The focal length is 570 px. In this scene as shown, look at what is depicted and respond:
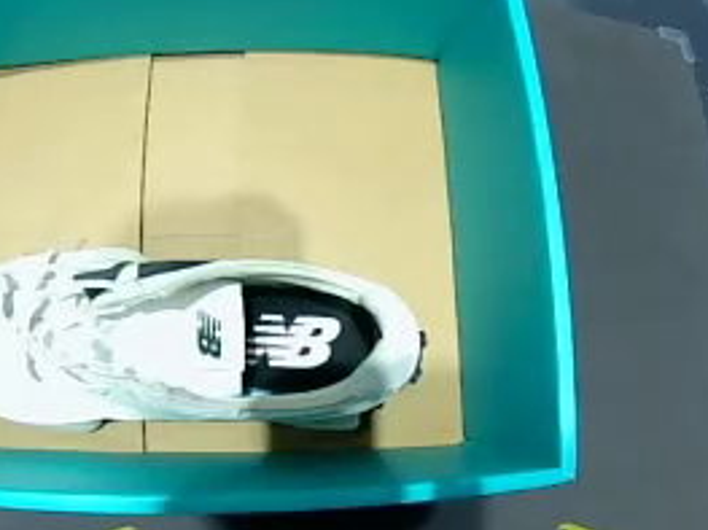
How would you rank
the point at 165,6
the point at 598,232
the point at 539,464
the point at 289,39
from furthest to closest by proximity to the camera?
the point at 598,232 → the point at 289,39 → the point at 165,6 → the point at 539,464

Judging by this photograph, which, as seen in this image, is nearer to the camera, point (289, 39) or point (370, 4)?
point (370, 4)

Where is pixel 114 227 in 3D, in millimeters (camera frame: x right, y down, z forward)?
(-160, -28, 360)

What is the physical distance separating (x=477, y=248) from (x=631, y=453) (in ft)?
0.69

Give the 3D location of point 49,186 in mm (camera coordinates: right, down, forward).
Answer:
(-211, -60, 358)

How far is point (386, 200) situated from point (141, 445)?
231 millimetres

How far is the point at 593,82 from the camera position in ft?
1.49

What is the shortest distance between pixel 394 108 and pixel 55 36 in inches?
9.90

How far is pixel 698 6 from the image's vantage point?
3.009ft

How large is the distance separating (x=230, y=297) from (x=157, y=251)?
11.6 cm

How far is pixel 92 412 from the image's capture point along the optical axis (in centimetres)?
26.9

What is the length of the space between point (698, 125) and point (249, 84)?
0.41m

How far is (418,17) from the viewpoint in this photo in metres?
0.36

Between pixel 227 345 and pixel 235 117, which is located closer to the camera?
pixel 227 345

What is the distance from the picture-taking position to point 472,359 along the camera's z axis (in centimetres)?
35.7

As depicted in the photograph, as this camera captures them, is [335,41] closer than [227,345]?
No

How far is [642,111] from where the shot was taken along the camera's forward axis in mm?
457

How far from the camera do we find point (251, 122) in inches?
15.28

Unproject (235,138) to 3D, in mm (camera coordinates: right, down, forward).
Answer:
(-81, -89, 384)

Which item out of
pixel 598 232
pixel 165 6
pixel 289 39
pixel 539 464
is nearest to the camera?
pixel 539 464

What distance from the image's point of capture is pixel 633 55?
0.47m

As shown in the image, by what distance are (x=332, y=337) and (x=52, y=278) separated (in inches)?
6.29

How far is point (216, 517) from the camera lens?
33.6cm
